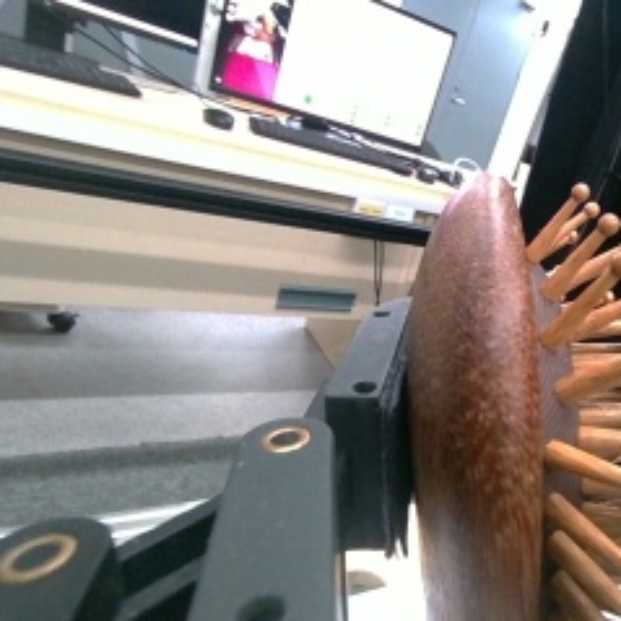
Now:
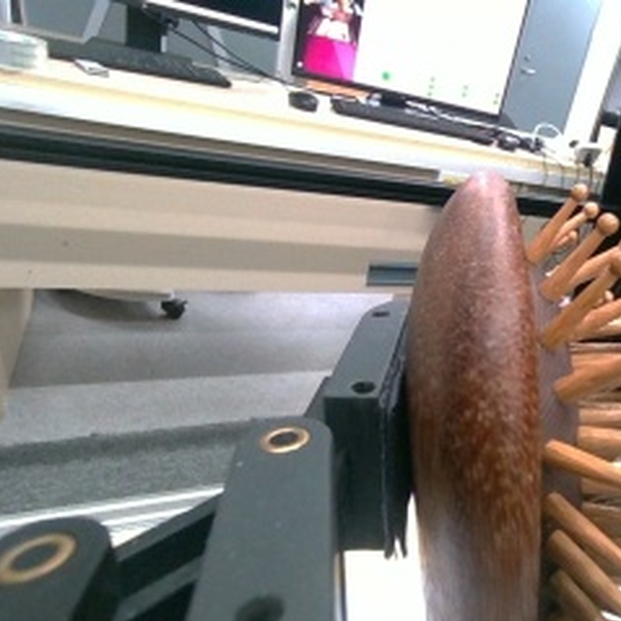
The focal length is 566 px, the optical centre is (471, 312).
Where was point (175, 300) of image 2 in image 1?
[64, 312]
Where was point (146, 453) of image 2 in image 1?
[16, 480]
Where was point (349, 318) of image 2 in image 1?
[260, 338]
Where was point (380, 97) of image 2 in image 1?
[301, 119]
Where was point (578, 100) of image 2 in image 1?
[504, 134]
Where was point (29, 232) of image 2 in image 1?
out of view
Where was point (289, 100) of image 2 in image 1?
[204, 115]
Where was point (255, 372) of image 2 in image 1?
[151, 393]
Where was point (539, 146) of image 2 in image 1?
[458, 180]
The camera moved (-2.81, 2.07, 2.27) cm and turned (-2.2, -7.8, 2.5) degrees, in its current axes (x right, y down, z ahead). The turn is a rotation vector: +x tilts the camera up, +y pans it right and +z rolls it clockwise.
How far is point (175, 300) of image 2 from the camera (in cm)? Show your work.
Match in image 1: (64, 312)
Lens distortion: small
With the camera's turn undone = (64, 312) rotated by (2.2, 7.8, -2.5) degrees = (171, 306)
Disparity in y = 306 - 300 = 6 px, too small to triangulate
Depth ~ 171.9 cm
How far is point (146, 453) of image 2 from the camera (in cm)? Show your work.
Match in image 1: (16, 480)
Lens distortion: small
With the camera's turn undone = (16, 480) rotated by (2.2, 7.8, -2.5) degrees = (141, 459)
Disparity in y = 459 - 453 = 6 px, too small to triangulate
Depth ~ 122.4 cm
